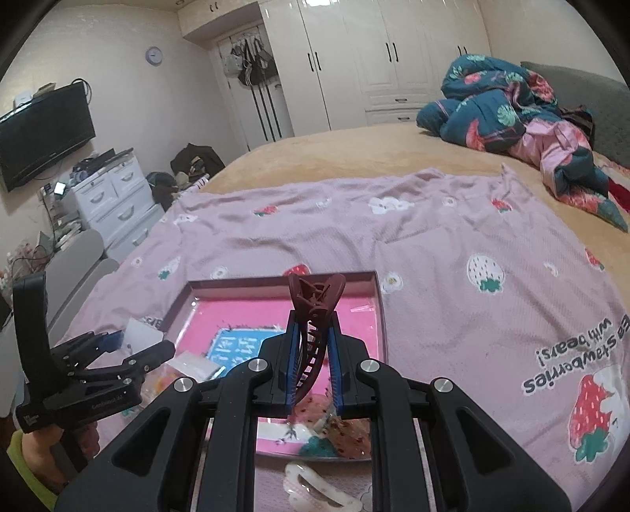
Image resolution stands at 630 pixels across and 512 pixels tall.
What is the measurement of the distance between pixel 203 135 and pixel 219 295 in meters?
2.734

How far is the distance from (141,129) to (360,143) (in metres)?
1.881

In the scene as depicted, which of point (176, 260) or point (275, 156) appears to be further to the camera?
point (275, 156)

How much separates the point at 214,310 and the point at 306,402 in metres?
0.222

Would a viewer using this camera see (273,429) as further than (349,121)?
No

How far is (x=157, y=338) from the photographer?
7.05 inches

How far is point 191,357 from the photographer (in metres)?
0.273

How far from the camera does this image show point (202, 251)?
0.485 m

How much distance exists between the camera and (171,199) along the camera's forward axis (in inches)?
58.42

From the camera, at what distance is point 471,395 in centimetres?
17.4

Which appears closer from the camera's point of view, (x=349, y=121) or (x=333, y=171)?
(x=333, y=171)

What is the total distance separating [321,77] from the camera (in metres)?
1.961

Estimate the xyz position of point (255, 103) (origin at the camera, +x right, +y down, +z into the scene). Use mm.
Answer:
(-774, -2086, 2705)

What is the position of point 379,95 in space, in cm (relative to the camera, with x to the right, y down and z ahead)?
(67.8, -167.0, 198.7)

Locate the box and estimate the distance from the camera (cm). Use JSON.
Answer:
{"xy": [276, 281], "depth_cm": 33.9}

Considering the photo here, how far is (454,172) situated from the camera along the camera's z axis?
23.92 inches

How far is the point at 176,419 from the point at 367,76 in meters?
2.693

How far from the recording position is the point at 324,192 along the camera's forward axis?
576 millimetres
